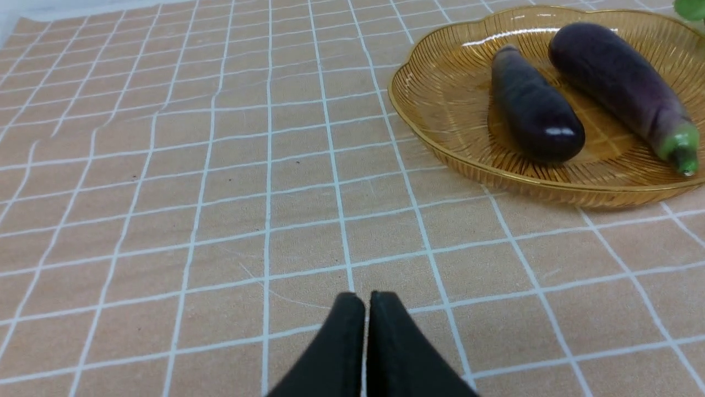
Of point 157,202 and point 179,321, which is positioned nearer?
point 179,321

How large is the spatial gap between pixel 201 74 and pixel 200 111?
70mm

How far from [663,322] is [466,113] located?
20.1 cm

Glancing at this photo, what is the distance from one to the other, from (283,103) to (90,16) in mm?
369

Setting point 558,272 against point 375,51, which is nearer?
point 558,272

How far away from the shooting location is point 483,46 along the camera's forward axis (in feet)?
1.377

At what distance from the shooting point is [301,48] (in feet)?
1.667

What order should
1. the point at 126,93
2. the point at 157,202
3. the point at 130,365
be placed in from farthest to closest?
the point at 126,93, the point at 157,202, the point at 130,365

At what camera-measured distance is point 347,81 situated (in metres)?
0.449

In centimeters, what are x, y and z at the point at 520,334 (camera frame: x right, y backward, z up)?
(8.1, -24.5, -6.4)

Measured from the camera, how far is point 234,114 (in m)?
0.425

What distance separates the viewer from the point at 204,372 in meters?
0.247

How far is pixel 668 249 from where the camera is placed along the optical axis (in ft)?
0.896

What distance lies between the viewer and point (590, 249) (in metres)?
0.279

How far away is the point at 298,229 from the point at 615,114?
24.0cm

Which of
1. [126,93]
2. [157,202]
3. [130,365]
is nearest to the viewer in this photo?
[130,365]

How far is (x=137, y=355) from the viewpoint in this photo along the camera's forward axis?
0.848 feet

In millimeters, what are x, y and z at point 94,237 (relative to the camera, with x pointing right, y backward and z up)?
(-171, -328, -22)

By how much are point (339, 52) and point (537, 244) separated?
11.63 inches

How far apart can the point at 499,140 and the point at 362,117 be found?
0.112m

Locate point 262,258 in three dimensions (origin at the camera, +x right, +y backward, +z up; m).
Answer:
(-0.056, -0.300, -0.032)

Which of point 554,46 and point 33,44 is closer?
point 554,46

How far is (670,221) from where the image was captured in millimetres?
288
